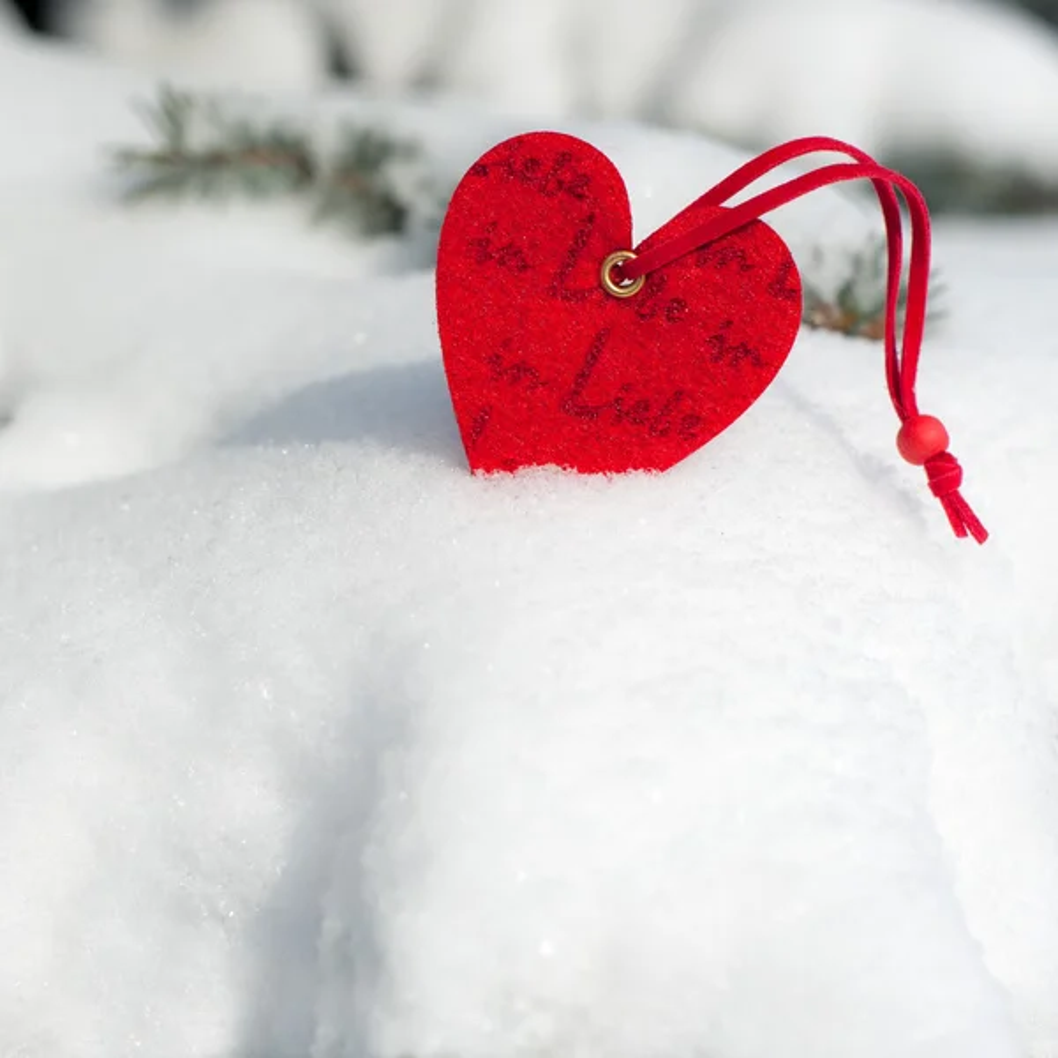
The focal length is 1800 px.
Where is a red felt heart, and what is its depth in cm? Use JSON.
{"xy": [586, 334], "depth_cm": 30.1}
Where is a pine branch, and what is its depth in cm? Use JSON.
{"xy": [272, 164], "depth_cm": 43.3}
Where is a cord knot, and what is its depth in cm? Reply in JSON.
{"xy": [951, 494], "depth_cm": 31.0}
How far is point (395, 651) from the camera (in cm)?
28.0
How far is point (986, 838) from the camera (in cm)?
28.9
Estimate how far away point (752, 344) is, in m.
0.302
